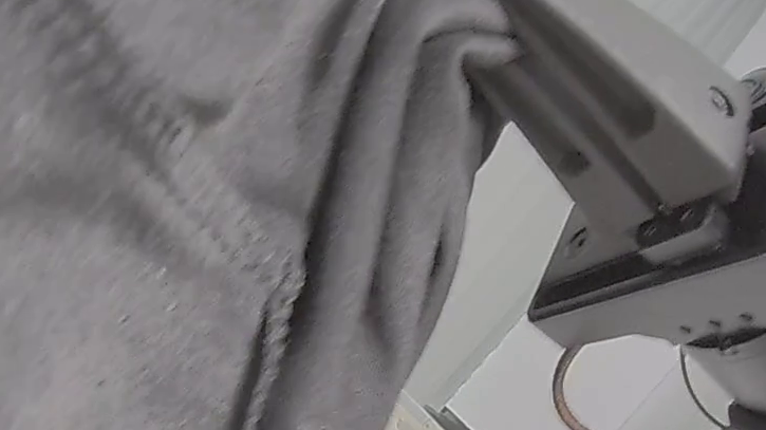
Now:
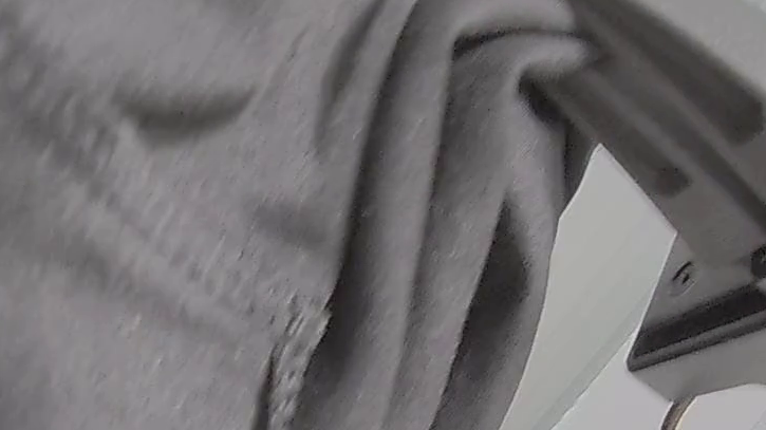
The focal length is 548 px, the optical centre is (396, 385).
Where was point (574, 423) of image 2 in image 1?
[498, 362]
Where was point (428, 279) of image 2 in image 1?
moved
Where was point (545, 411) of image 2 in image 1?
[470, 351]
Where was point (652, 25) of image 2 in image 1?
moved
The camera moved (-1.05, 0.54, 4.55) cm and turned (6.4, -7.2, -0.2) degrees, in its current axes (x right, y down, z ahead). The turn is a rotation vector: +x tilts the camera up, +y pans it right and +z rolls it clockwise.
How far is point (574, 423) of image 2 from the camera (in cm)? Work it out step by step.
Same point in image 1: (498, 362)
Lens distortion: small
Without the rotation = (498, 362) rotated by (-6.4, 7.2, 0.2) degrees = (572, 424)
Disparity in x = 572 - 574 = -2 px, too small to triangulate
Depth ≈ 246.6 cm
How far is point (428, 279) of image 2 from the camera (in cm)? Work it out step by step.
Same point in image 1: it moved, so can't triangulate
Depth ≈ 7.3 cm
